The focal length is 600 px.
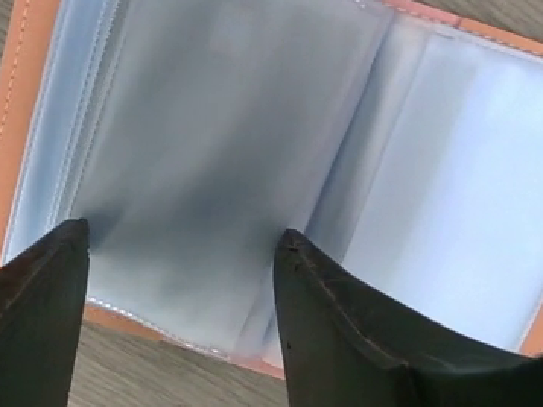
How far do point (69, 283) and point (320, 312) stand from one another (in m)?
0.057

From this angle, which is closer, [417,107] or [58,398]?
[58,398]

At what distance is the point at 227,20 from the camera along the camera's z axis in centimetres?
13.5

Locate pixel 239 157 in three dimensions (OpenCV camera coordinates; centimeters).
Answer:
(-0.8, -1.1, 14.5)

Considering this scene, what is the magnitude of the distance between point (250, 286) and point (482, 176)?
0.209 ft

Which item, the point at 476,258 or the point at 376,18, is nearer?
the point at 376,18

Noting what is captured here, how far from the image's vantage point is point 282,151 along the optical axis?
14.6 cm

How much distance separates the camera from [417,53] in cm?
14.3

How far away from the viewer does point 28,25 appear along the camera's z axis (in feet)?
0.444

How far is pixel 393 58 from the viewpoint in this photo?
143 millimetres

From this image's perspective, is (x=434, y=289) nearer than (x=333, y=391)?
No

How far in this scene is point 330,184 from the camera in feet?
0.494

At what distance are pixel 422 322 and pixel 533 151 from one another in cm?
7.9

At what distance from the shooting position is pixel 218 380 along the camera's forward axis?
171 millimetres

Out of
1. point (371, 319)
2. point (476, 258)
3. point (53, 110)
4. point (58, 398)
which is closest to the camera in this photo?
point (371, 319)

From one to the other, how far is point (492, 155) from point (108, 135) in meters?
0.093

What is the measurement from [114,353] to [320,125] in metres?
0.085

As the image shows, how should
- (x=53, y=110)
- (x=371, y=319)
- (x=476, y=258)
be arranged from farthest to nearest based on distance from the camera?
(x=476, y=258), (x=53, y=110), (x=371, y=319)

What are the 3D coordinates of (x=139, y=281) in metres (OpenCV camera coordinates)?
(-0.035, 0.020, 0.154)

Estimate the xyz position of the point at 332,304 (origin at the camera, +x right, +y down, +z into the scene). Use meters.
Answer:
(0.009, 0.016, 0.098)

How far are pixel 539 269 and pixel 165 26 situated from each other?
0.368 ft

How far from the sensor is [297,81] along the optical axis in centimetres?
14.1

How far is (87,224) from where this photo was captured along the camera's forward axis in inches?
5.78
